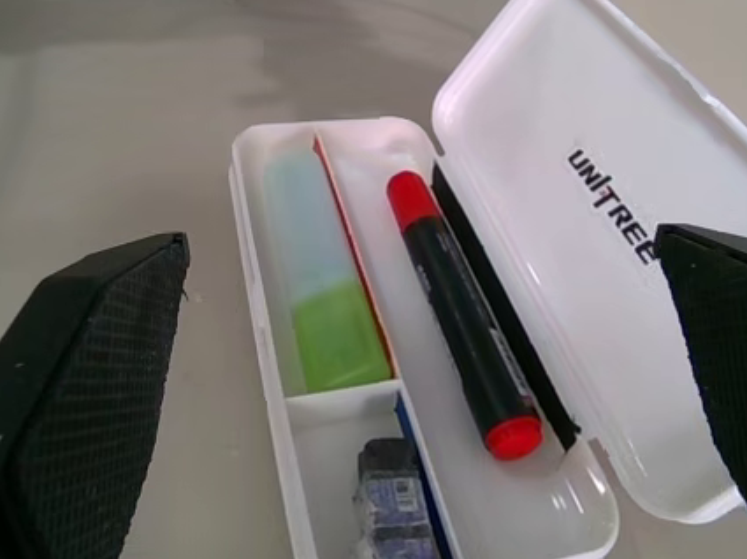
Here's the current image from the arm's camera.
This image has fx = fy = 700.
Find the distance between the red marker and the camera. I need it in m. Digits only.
0.242
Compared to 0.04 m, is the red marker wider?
No.
